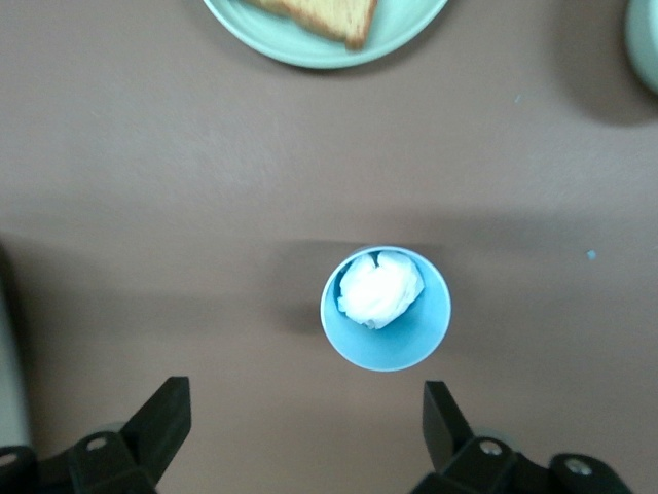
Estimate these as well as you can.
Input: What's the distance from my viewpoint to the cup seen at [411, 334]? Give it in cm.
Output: 26.3
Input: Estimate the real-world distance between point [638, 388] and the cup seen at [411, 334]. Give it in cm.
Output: 21.8
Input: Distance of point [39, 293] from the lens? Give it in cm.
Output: 32.7
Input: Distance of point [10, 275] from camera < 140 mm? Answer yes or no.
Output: no
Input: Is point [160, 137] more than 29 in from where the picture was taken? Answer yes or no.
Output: no
